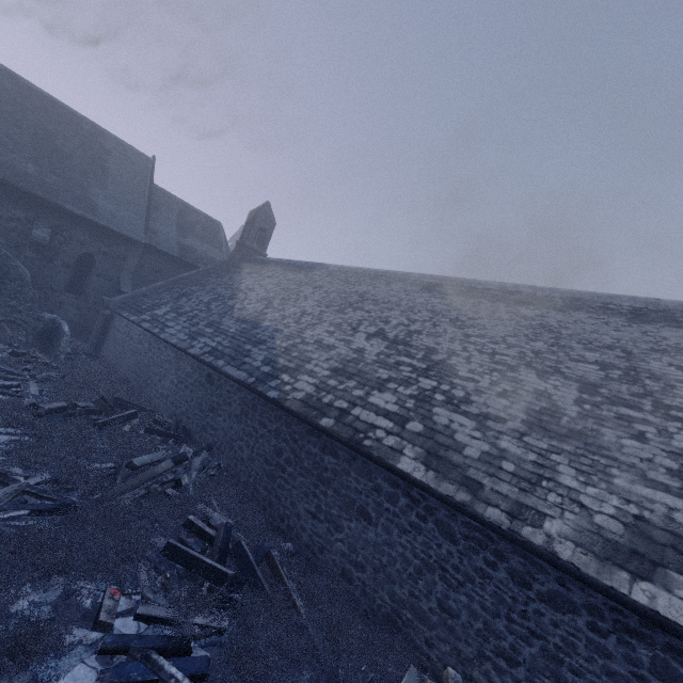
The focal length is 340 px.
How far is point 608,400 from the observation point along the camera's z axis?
7012 mm

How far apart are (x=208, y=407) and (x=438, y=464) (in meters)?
7.65

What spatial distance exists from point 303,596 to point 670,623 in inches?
200

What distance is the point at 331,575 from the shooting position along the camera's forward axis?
6734mm

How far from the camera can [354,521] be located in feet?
22.3

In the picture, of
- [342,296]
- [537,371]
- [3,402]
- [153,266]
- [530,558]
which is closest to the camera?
[530,558]

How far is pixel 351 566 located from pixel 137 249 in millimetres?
21996

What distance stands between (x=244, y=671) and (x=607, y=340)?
33.8 feet

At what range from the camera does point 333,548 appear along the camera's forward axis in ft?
22.8

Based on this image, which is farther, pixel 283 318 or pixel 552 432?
pixel 283 318

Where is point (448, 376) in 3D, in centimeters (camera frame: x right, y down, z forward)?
(268, 87, 852)

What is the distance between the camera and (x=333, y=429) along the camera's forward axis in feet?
24.6

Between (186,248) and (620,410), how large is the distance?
25257mm

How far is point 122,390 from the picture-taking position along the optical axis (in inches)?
545

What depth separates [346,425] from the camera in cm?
755

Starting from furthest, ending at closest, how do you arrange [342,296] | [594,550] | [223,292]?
[223,292] → [342,296] → [594,550]

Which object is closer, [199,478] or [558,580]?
[558,580]

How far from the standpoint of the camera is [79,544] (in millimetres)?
5344

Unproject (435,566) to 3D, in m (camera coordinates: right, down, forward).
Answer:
(1.57, 3.74, 5.69)

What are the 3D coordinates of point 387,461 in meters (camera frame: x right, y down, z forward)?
(0.88, 2.28, 6.48)

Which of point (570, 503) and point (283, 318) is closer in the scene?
point (570, 503)

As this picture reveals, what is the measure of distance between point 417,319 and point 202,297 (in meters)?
11.6

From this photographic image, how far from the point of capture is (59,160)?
19.0m
